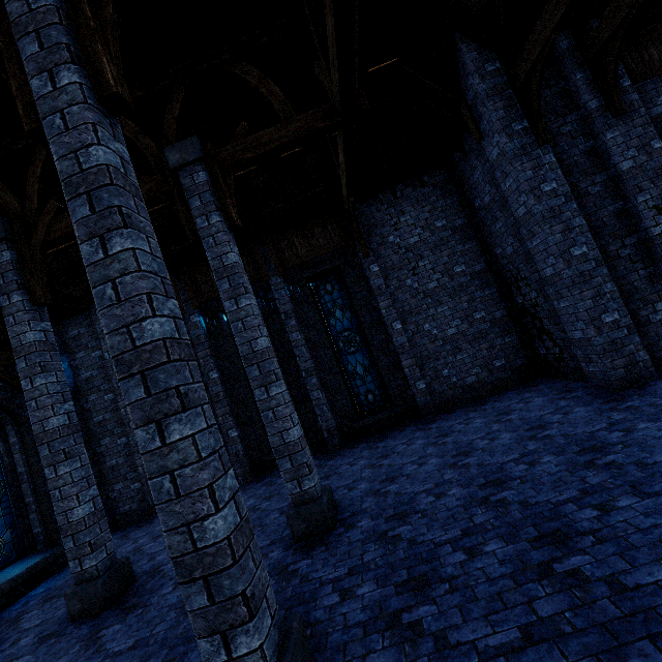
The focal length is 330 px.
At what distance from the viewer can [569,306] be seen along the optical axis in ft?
23.2

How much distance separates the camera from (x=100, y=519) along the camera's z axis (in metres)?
5.99

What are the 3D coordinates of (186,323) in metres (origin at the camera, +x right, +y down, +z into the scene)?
(-4.83, -0.26, 11.08)

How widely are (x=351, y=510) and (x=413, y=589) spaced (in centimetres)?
242

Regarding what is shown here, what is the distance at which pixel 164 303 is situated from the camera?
2.90 m

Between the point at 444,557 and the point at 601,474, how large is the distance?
7.60ft

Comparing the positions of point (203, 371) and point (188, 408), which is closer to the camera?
point (188, 408)

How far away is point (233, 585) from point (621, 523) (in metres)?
3.73

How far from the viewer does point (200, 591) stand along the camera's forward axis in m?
2.48

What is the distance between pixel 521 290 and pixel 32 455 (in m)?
13.8

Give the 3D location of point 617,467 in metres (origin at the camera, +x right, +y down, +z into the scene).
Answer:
(3.66, 1.74, 4.24)

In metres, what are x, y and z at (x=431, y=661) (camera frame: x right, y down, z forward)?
(0.81, 2.64, 2.65)

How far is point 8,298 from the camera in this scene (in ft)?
20.1

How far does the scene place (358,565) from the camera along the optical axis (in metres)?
4.21

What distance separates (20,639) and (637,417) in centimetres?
1088

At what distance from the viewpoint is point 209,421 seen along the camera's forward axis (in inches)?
114

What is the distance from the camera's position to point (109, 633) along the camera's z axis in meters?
4.78

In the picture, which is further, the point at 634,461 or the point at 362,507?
the point at 362,507

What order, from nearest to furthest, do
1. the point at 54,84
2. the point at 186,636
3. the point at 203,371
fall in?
1. the point at 54,84
2. the point at 186,636
3. the point at 203,371

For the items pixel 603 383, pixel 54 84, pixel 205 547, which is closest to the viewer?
pixel 205 547

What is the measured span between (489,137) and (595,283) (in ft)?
13.1

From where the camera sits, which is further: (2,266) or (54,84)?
(2,266)

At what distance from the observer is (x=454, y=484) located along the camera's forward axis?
535 centimetres
